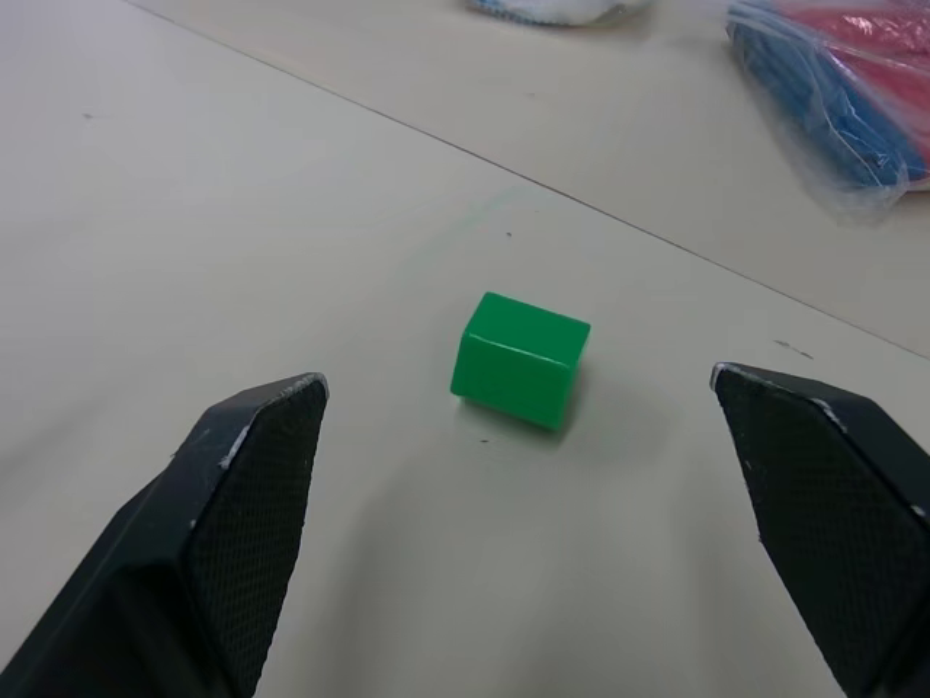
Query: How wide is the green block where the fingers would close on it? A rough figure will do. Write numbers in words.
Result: three centimetres
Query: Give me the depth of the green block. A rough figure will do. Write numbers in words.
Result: fourteen centimetres
